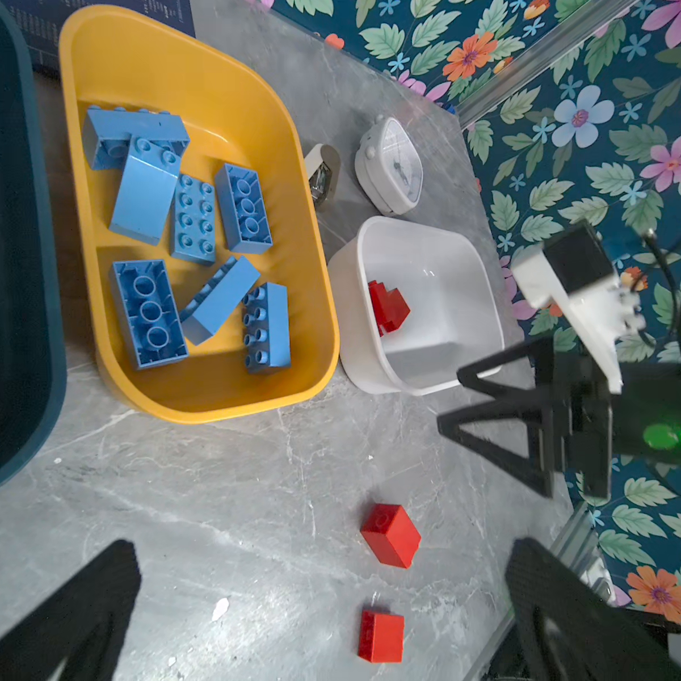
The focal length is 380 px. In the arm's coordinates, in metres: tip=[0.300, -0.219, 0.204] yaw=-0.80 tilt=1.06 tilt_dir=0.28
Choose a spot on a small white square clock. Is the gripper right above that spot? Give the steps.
Small white square clock: pixel (387, 165)
Spot straight below the gripper: (131, 533)
Gap right in the image ~ 0.192 m
Gap up in the image ~ 0.363 m
Image right, in the arm's axes = (cos(yaw), sin(yaw)) = (cos(-0.80), sin(-0.80)) = (0.697, -0.717)
Image up, in the arm's axes = (-sin(yaw), cos(yaw)) = (0.717, 0.697)
Move = gap right * image right + gap up * image up = 0.192 * (0.697, -0.717) + 0.363 * (0.717, 0.697) = (0.394, 0.115) m
Goal = tip + move = (0.300, -0.219) + (0.394, 0.115) = (0.694, -0.104) m
Distance to move = sqrt(0.394**2 + 0.115**2) = 0.410 m
Lined up (within 0.02 m)? 0.410 >= 0.02, so no
